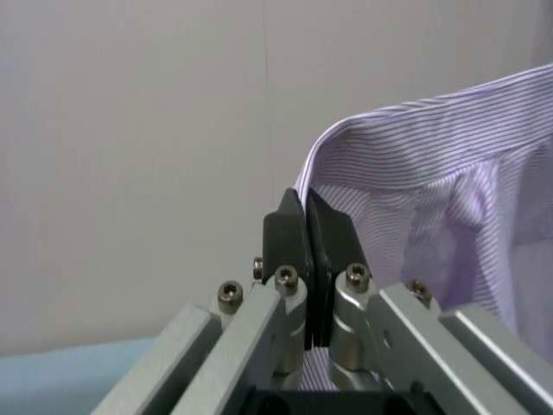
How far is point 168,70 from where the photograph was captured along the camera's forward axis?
676mm

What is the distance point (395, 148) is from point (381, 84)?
2.140 feet

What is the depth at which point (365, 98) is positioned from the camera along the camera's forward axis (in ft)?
2.425

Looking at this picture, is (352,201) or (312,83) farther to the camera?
(312,83)

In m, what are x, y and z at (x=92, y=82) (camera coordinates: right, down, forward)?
(-0.435, -0.226, 0.664)

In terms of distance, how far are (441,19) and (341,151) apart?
29.78 inches

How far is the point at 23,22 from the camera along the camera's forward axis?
62.1 centimetres

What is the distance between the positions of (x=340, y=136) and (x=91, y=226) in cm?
80.2

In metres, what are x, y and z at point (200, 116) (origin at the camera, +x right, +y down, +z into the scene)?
(-0.186, -0.176, 0.711)

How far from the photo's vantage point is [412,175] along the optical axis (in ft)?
0.539

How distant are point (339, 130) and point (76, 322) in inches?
37.07

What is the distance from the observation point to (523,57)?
2.468ft

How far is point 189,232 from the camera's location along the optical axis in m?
0.783

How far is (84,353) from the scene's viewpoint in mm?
778

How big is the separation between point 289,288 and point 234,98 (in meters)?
0.669

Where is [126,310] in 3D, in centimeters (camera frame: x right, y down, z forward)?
(-43.4, 22.3, 82.0)

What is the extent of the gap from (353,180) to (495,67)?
0.851 metres

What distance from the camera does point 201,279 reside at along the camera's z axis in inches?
32.32

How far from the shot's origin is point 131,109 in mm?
689

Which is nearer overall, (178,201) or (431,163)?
(431,163)
